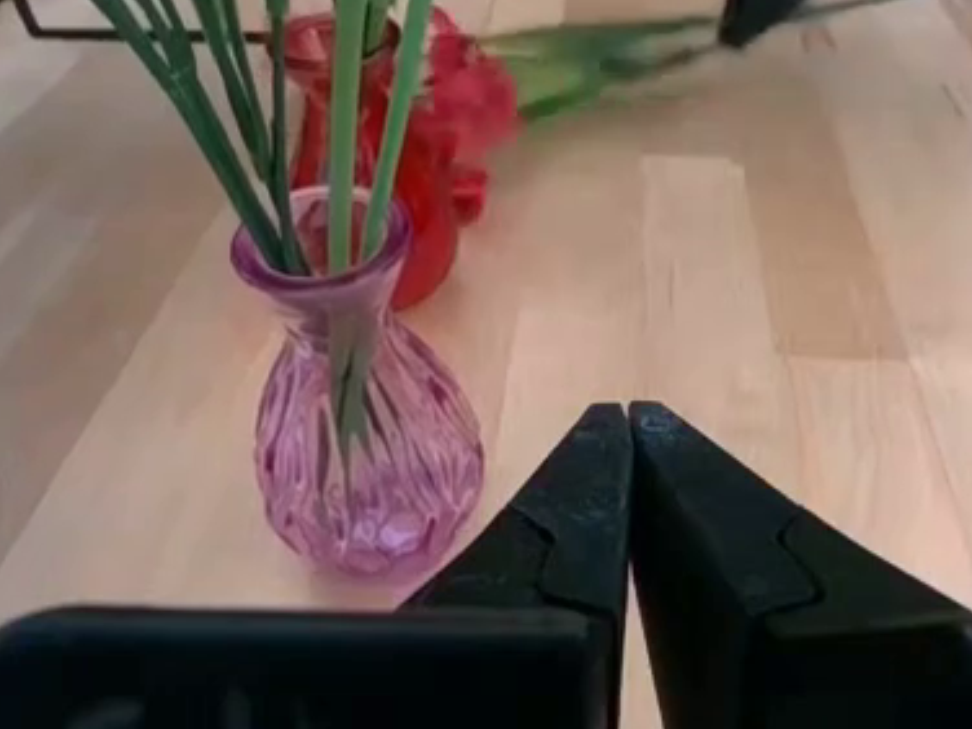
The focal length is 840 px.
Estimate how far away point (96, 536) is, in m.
0.26
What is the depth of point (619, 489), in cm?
7.9
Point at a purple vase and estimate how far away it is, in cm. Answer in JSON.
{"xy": [370, 500], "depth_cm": 21.2}
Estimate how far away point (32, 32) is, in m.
0.53
